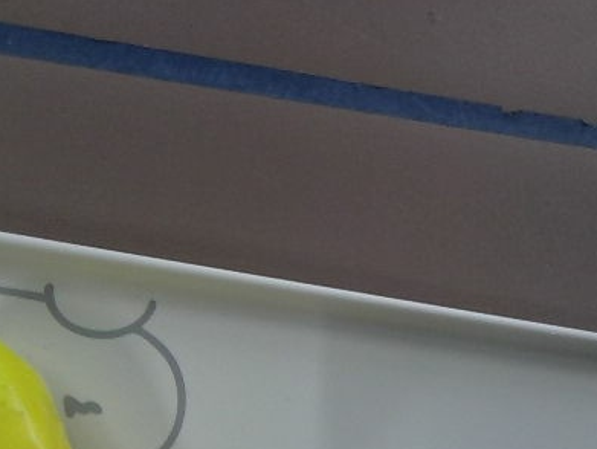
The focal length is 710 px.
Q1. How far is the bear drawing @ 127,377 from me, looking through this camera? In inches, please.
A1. Its depth is about 8.2 inches.

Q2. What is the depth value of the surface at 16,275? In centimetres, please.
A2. That's 20.9 centimetres.

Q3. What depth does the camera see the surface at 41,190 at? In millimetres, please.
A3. Estimated at 216 millimetres.

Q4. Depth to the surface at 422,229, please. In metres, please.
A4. Around 0.232 metres.

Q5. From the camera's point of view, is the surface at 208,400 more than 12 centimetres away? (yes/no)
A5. Yes

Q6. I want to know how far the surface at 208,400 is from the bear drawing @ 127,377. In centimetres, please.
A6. Close to 2.4 centimetres.

